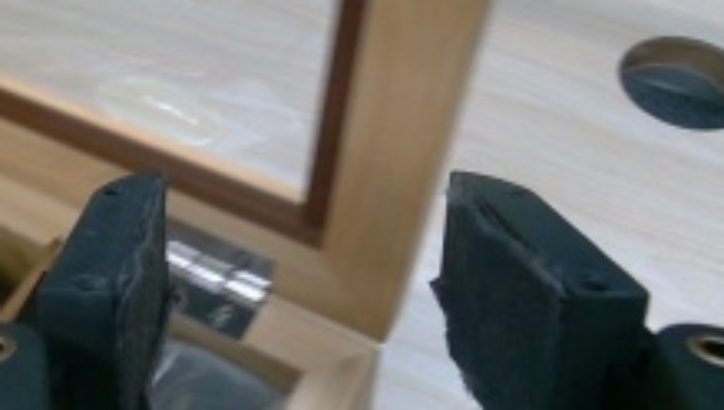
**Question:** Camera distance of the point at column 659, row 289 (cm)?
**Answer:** 25.2 cm

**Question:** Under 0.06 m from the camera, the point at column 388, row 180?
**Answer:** no

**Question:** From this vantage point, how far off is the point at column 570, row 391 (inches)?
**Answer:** 3.0 in

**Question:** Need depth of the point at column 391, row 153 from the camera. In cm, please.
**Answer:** 13.3 cm

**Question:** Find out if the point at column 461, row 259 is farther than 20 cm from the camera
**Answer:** no

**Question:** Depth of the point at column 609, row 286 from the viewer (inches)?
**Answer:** 3.0 in

